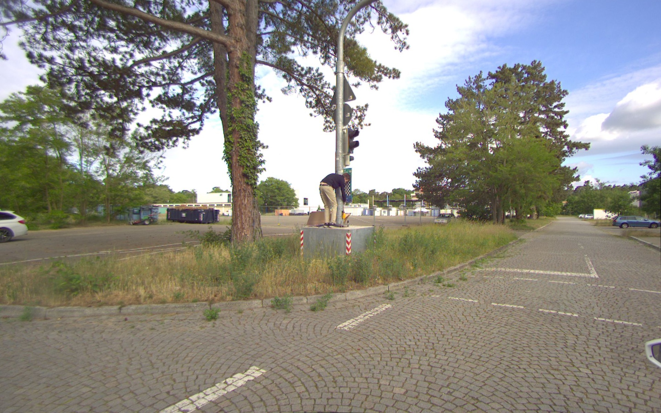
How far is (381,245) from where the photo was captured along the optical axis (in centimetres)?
1017

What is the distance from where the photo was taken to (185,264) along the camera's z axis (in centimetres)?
710

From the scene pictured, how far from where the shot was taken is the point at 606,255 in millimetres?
11636

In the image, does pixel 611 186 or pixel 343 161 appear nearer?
pixel 343 161

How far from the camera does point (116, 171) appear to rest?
28.5 m

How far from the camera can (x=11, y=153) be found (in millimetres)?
24721

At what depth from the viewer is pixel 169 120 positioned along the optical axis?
13111 mm

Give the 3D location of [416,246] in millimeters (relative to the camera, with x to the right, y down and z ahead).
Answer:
(2252, 974, 9136)

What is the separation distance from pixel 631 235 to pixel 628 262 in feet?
50.7

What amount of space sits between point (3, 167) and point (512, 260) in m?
27.9

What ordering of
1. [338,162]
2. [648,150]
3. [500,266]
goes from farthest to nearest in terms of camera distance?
[648,150]
[500,266]
[338,162]

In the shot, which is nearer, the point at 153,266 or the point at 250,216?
the point at 153,266

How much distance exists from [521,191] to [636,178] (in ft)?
33.7

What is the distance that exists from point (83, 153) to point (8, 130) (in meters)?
6.21

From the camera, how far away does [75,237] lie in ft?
52.1

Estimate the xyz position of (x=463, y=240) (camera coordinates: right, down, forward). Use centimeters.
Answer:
(520, 121, 1349)

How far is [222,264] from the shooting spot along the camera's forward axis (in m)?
6.69

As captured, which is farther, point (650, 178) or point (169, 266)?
point (650, 178)

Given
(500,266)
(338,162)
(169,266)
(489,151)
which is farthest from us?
(489,151)

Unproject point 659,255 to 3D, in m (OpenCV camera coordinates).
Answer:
(12.19, 1.66, 12.67)

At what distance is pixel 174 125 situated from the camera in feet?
43.5

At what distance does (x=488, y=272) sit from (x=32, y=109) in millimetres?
29045

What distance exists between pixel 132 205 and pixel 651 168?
136 feet
